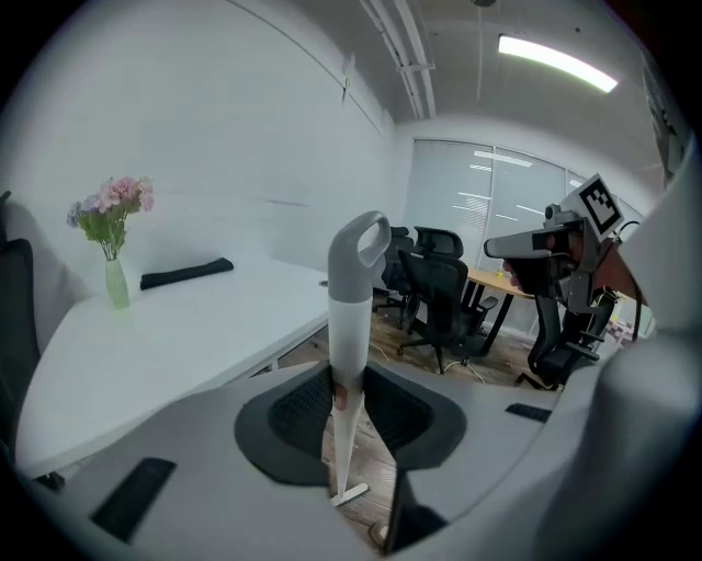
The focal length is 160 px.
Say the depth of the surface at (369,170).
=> 1.55 meters
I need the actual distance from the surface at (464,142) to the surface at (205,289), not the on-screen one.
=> 2.98 meters
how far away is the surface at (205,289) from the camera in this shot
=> 0.41 meters
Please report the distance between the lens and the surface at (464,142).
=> 1.57 meters
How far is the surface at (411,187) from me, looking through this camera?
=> 2.04 meters
